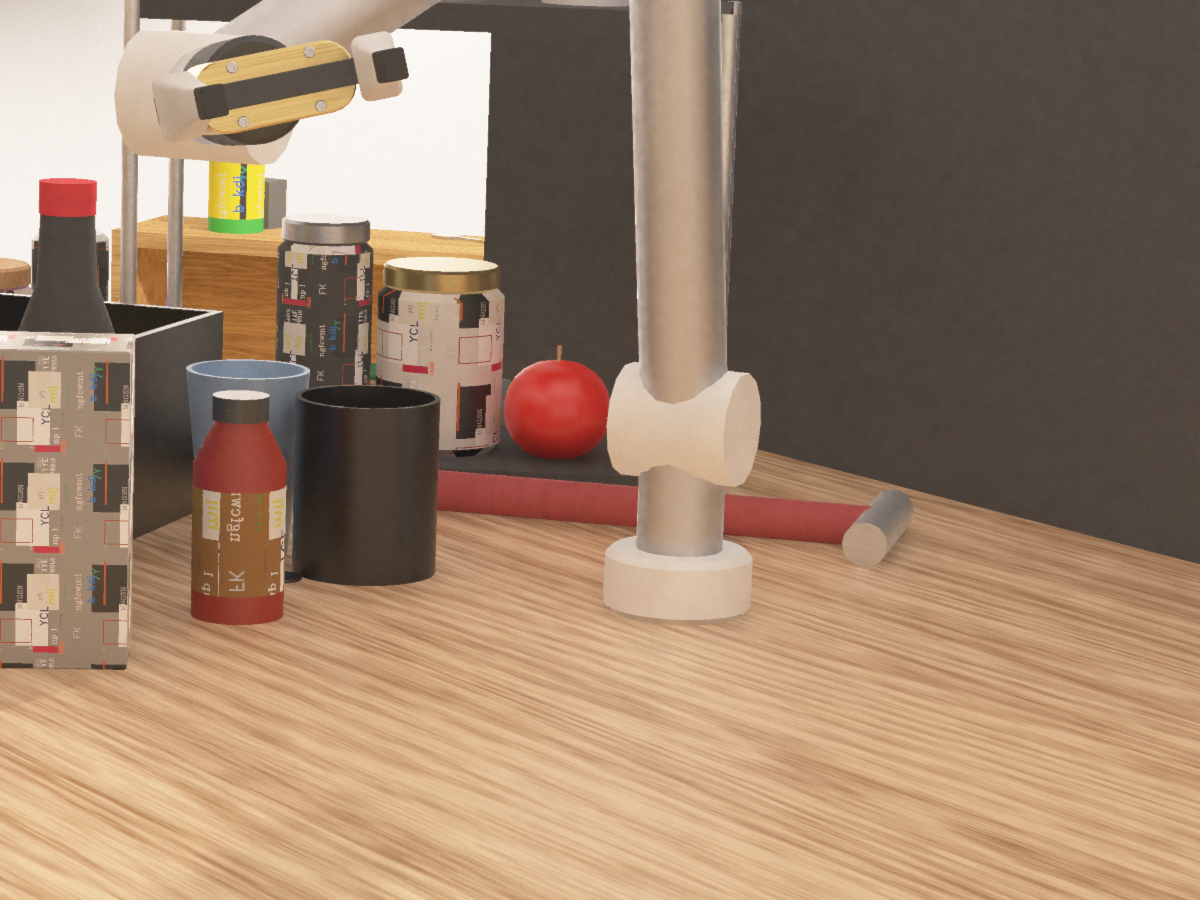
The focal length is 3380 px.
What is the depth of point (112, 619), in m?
1.68
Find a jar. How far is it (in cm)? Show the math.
Location: (325, 297)
Endpoints: (276, 300), (371, 302)
Apparent size = sqrt((371 - 276)^2 + (302 - 300)^2) = 95 px
Physical size ≈ 6.2 cm
Depth = focal length * physical size / apparent size = 3380 * 6.2 / 95 = 220.6 cm
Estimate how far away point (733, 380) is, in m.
1.82
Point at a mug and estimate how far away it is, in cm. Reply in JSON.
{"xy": [365, 484], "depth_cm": 188.5}
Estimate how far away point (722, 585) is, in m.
1.83
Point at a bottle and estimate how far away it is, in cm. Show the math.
Location: (238, 515)
Endpoints: (236, 624), (241, 390)
Apparent size = sqrt((241 - 236)^2 + (624 - 390)^2) = 234 px
Physical size ≈ 12.4 cm
Depth = focal length * physical size / apparent size = 3380 * 12.4 / 234 = 179.1 cm
